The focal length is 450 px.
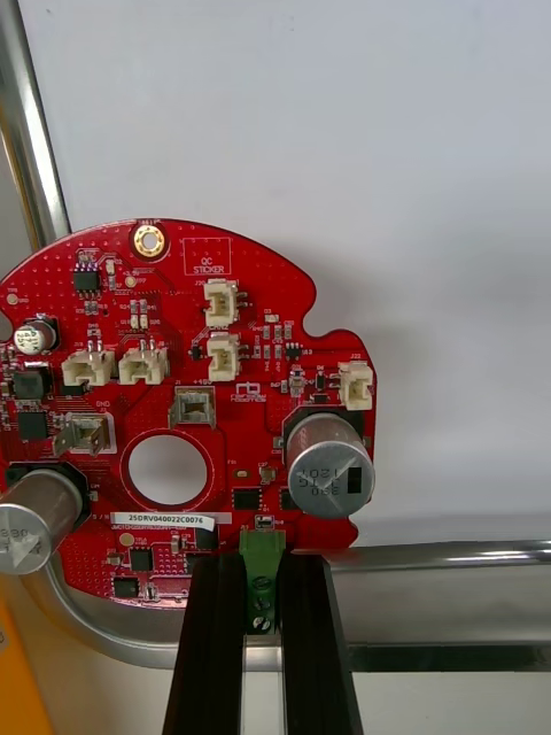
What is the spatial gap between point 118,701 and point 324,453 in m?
0.18

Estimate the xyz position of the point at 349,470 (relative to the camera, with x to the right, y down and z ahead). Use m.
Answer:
(0.016, 0.022, 0.087)

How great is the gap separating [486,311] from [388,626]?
0.10m

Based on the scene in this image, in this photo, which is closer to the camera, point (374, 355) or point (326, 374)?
point (326, 374)

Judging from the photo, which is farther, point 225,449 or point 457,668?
point 457,668

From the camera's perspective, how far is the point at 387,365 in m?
0.13

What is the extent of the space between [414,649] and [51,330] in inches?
5.08

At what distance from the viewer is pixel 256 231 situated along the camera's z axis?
12.1cm

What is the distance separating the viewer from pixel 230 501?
0.10 metres

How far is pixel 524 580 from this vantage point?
0.14 metres

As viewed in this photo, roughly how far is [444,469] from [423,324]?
4.7cm

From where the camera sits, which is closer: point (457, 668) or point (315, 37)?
point (315, 37)

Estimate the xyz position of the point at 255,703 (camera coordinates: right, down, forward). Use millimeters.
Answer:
(-4, 142, 183)

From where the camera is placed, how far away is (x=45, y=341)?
9.2cm

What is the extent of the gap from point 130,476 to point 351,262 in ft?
0.26

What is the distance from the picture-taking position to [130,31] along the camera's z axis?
10.9 cm

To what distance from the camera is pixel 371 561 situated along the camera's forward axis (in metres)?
0.15

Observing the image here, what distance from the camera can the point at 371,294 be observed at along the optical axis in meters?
0.12

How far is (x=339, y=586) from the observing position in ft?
0.47

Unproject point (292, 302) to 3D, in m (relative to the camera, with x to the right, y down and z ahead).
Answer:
(0.006, -0.011, 0.092)

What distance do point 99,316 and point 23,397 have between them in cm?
2.5
